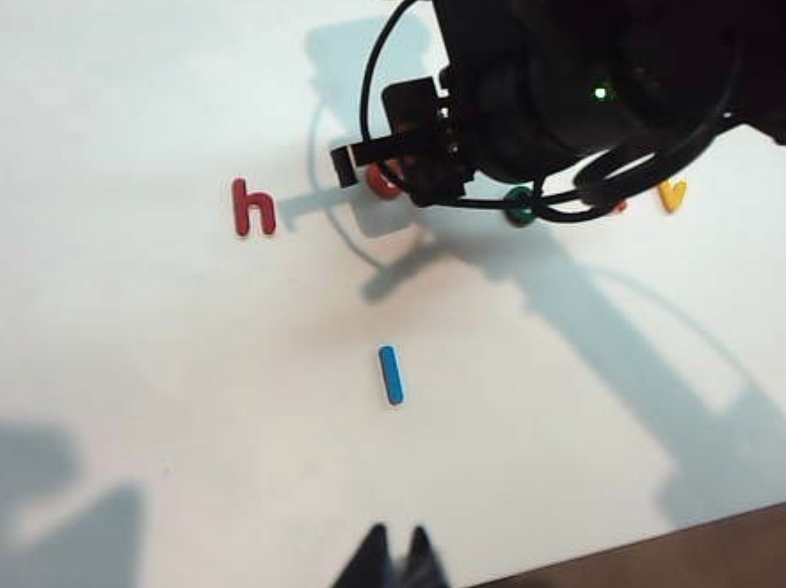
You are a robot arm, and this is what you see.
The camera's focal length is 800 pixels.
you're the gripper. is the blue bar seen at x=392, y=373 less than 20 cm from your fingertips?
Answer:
Nope
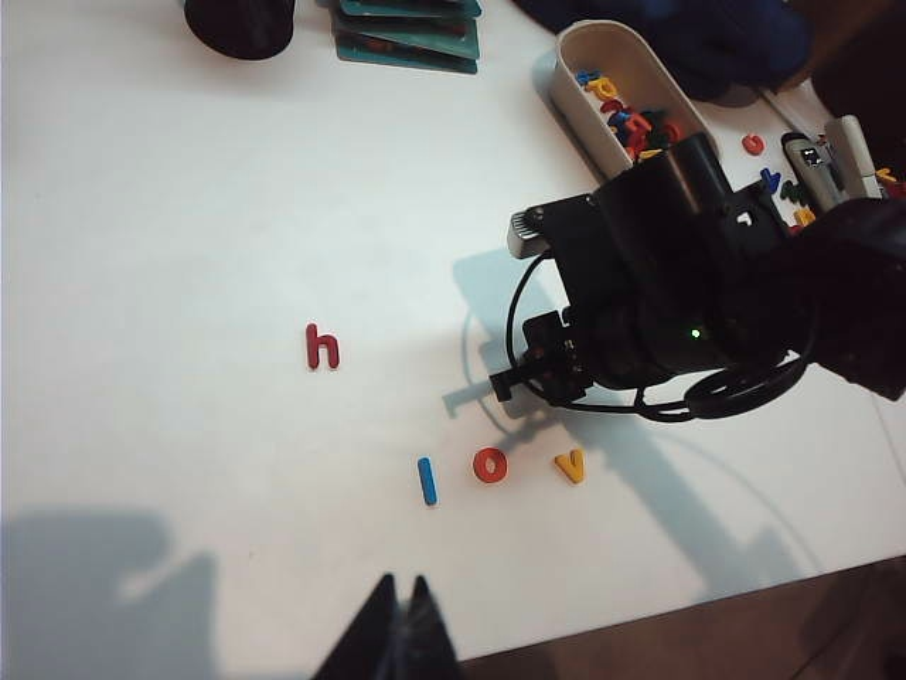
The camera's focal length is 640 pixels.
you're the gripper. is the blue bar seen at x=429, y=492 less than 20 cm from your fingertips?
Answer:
Nope
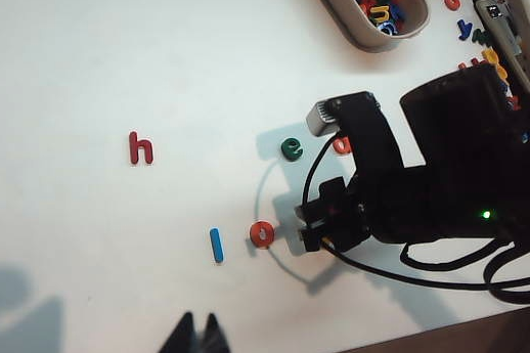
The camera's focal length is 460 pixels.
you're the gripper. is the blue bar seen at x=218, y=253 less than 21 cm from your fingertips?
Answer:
Nope
